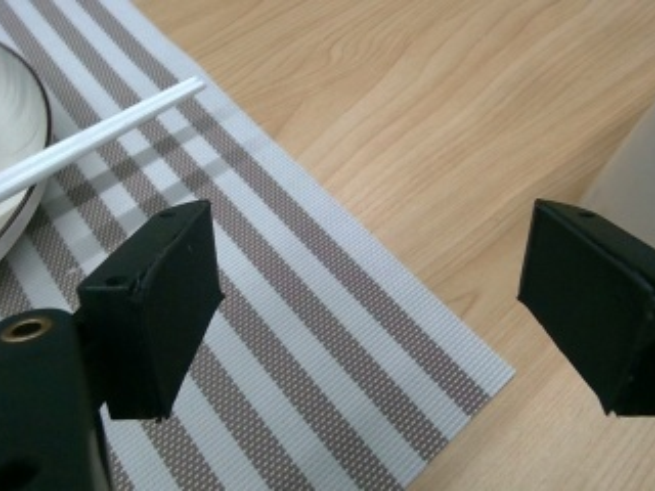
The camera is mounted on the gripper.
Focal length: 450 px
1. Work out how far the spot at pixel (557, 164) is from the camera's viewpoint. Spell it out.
twenty-two centimetres
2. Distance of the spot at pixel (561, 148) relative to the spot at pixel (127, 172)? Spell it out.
twenty-two centimetres
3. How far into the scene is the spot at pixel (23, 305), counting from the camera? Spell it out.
eighteen centimetres
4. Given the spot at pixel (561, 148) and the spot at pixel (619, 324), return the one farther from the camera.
the spot at pixel (561, 148)
